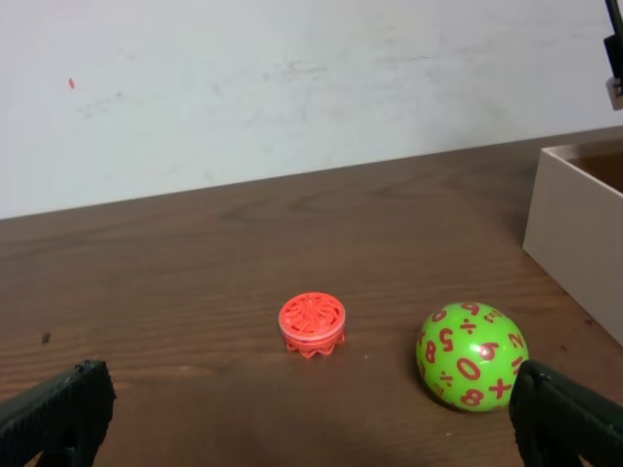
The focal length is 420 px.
How far away from the viewer does point (x=467, y=245) sit?
(A) 910 mm
(B) 196 mm
(C) 1961 mm
(D) 422 mm
Answer: (D) 422 mm
Along the viewing direction, how far away is point (x=608, y=123)?
(A) 637 mm
(B) 426 mm
(C) 952 mm
(D) 285 mm
Answer: (A) 637 mm
Between point (x=467, y=245) and point (x=255, y=439), what's the distance?
(A) 118 mm
(B) 274 mm
(C) 180 mm
(D) 418 mm
Answer: (B) 274 mm
What's the length of the vector from point (x=358, y=199) to point (x=209, y=289)?
(A) 313 mm
(B) 112 mm
(C) 158 mm
(D) 223 mm
Answer: (D) 223 mm
